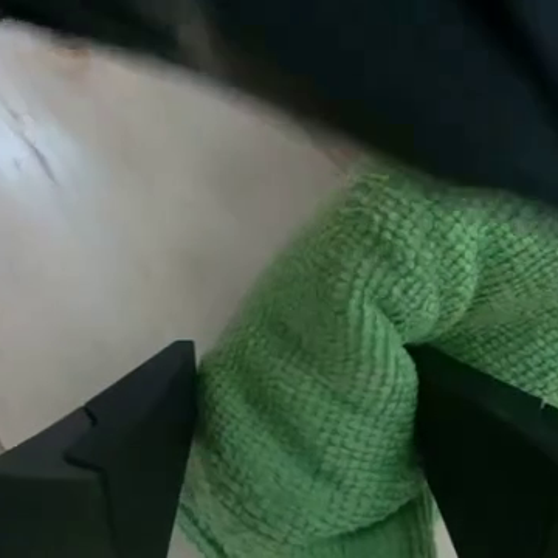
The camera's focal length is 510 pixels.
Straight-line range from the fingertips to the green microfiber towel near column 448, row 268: 3.9 cm.
